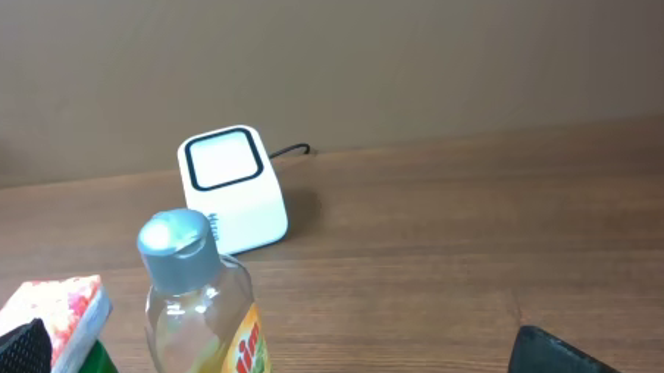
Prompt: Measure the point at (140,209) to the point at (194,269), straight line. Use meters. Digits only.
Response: 0.437

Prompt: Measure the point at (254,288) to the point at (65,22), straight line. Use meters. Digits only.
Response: 0.432

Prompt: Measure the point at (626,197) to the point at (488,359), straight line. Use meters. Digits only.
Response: 0.234

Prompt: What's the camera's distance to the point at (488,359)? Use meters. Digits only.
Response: 0.319

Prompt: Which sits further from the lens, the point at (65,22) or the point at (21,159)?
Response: point at (21,159)

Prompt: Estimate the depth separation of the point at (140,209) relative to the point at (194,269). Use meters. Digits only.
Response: 0.395

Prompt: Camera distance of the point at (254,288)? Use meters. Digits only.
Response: 0.411

